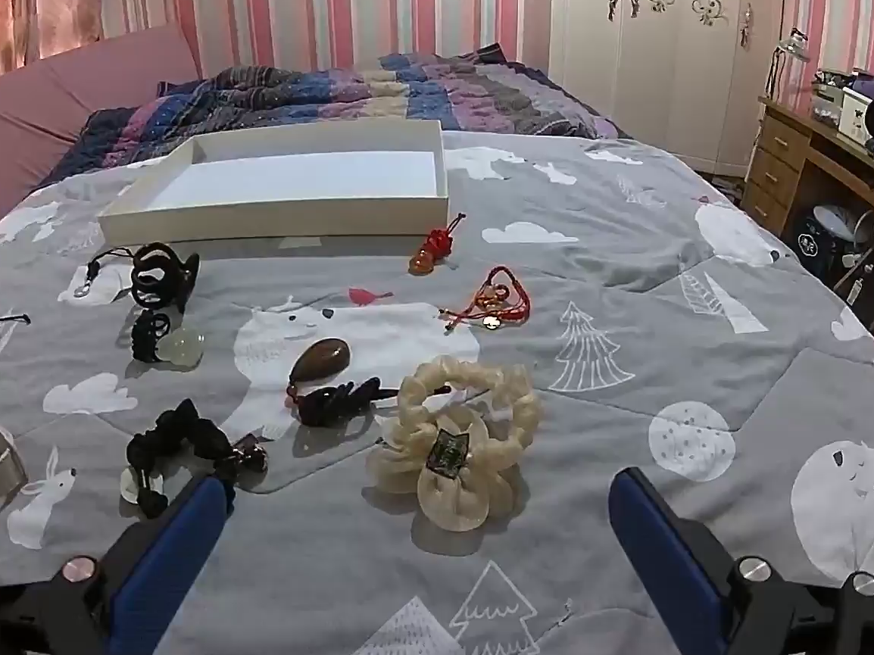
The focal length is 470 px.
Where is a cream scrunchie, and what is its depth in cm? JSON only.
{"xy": [457, 505], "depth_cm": 18.7}
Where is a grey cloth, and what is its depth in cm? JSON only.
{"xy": [785, 437], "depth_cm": 21.1}
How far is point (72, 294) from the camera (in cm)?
32.8
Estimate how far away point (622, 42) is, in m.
2.015
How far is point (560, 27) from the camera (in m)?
1.999
